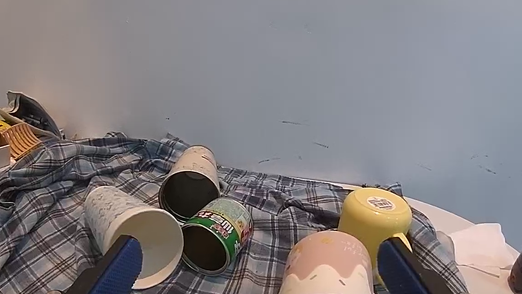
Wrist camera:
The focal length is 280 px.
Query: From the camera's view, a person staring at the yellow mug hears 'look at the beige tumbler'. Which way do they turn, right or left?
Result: left
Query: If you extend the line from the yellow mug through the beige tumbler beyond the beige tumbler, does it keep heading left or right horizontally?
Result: left
